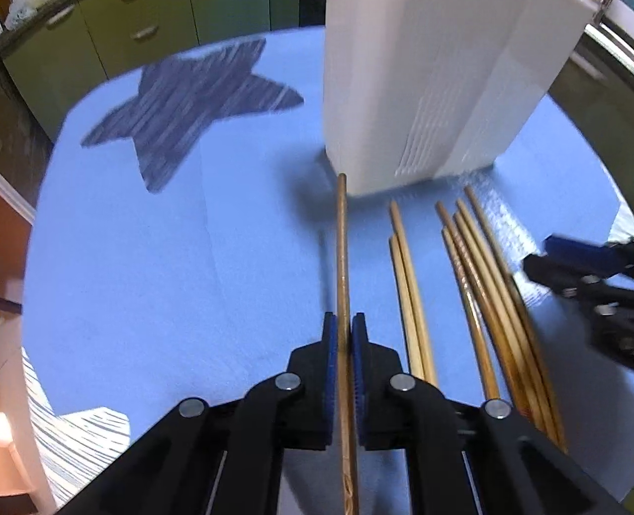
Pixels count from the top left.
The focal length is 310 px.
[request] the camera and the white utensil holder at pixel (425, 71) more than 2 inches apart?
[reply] yes
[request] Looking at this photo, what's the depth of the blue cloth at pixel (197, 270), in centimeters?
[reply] That's 17.4 centimeters.
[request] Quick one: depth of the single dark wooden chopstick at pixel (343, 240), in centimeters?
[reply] Somewhere near 14.4 centimeters.
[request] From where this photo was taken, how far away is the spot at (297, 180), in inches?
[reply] Somewhere near 7.9 inches.
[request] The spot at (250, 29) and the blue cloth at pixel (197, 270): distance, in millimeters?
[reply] I get 1636 millimeters.
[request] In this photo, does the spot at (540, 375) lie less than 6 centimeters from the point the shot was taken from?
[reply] no
